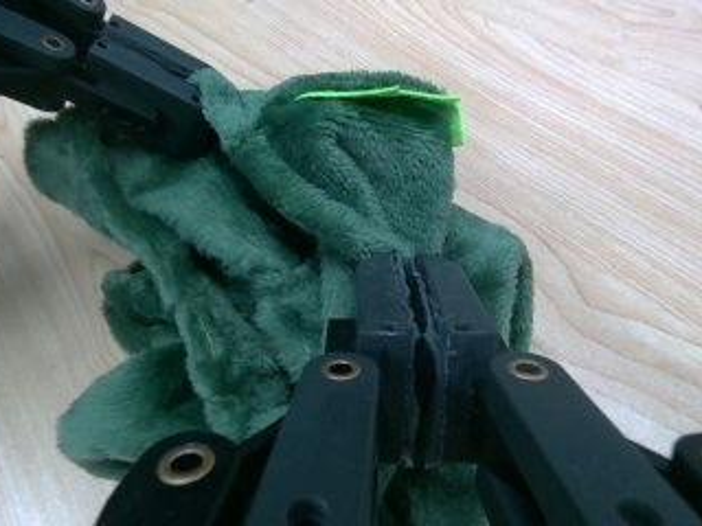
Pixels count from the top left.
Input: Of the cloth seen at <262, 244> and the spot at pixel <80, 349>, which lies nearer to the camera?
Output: the cloth seen at <262, 244>
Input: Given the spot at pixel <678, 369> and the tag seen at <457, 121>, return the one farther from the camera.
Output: The more distant is the spot at pixel <678, 369>.
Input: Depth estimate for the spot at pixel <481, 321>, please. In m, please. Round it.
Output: Estimated at 0.08 m.
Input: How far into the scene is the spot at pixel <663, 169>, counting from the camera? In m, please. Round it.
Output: The spot at pixel <663, 169> sits about 0.19 m away.
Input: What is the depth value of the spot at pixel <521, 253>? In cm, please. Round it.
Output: Around 12 cm.
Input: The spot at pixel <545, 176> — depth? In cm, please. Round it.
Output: 20 cm or so.
